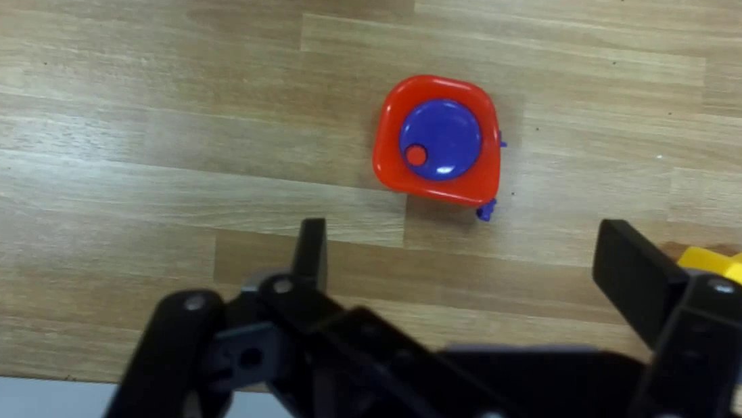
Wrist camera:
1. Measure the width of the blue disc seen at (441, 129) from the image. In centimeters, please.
3.4cm
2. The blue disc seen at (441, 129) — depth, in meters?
0.205m
